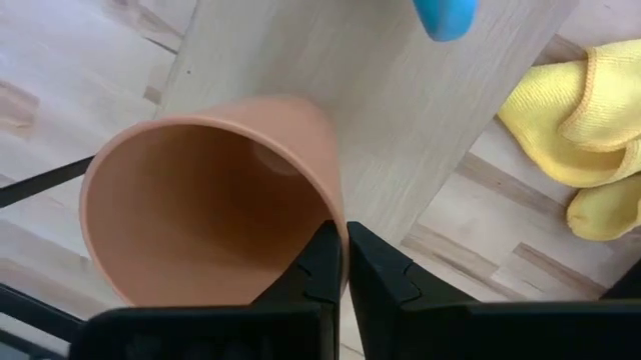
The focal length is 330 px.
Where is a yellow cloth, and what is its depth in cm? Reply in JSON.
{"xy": [571, 110], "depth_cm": 22.4}
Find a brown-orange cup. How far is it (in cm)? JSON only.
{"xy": [210, 196], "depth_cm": 16.6}
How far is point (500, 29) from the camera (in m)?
0.193
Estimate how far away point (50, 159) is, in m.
0.292
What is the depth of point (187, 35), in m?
0.208
